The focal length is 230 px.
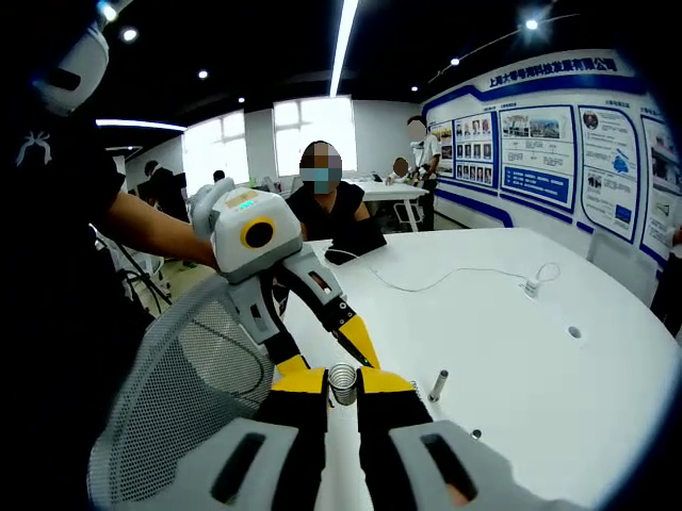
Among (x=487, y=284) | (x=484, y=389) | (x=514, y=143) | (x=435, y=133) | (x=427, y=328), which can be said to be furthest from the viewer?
(x=435, y=133)

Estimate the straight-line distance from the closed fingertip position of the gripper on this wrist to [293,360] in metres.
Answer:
0.052

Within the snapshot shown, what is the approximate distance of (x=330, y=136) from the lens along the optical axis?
13.221 feet

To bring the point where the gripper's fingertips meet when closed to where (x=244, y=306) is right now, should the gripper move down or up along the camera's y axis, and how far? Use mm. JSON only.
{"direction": "up", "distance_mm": 27}

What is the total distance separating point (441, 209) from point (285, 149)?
3.377 m

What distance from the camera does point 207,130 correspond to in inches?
145.79

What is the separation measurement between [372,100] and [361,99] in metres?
0.221

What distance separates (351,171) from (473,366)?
14.858ft

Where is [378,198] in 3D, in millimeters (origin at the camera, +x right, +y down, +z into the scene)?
(340, -654, 2168)

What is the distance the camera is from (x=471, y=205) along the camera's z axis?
3.027m

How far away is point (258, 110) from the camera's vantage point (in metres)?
3.684

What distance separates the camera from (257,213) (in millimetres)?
147

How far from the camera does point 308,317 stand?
438mm

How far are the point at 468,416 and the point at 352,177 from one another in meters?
4.600

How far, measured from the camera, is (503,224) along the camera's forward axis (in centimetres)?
235.6

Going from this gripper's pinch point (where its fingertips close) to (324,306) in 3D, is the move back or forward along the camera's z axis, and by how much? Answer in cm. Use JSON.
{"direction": "forward", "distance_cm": 5.1}

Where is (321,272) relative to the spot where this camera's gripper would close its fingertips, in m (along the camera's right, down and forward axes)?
(-0.024, -0.055, 0.068)

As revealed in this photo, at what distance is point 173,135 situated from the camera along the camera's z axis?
3548 mm

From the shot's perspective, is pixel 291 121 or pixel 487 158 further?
pixel 291 121

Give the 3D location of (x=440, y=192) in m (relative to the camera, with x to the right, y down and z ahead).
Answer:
(1.864, -1.399, 3.948)

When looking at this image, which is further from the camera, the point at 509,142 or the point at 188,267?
the point at 188,267

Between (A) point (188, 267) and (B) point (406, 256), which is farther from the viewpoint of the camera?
(A) point (188, 267)

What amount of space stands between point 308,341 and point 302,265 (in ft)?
0.747

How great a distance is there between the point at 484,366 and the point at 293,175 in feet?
15.346

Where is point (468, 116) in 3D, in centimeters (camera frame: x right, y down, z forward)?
(183.1, -218.9, 243.4)

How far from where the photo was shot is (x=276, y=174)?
4270 millimetres

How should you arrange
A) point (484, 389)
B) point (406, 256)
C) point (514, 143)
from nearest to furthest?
1. point (484, 389)
2. point (406, 256)
3. point (514, 143)
